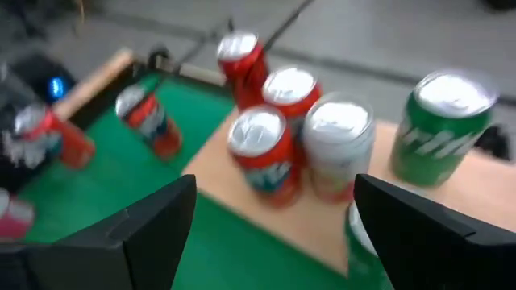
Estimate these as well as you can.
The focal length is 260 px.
Operator: If a wiper moved rightward across the whole photo, which would it pass later, the silver-topped can at (339, 121) or the orange-red can at (260, 141)?
A: the orange-red can
B: the silver-topped can
Robot: B
Operator: With the camera looking straight north, which compass direction, west or east, leads from the silver-topped can at (339, 121) toward the orange-red can at (260, 141)?
A: west
B: east
Robot: A
